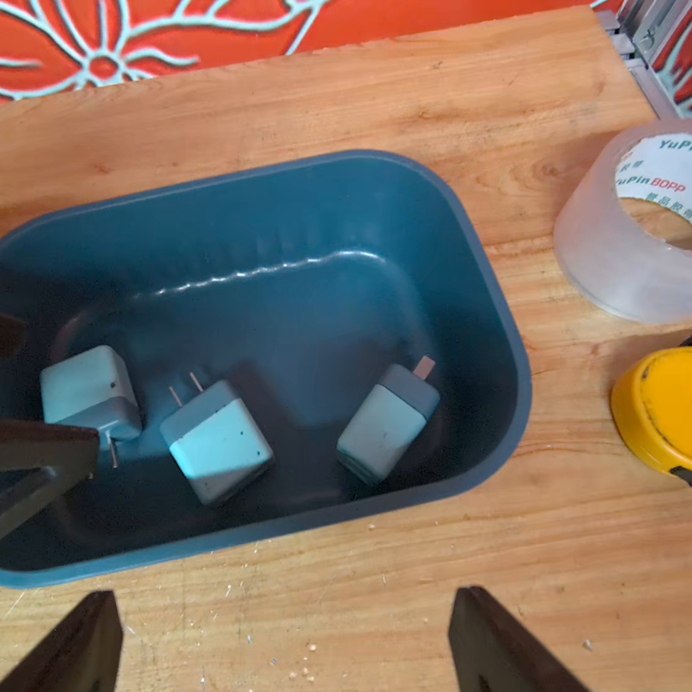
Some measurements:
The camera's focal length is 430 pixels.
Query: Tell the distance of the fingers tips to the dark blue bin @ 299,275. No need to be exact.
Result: Approximately 20 centimetres.
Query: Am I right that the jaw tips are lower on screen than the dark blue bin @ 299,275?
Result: Yes.
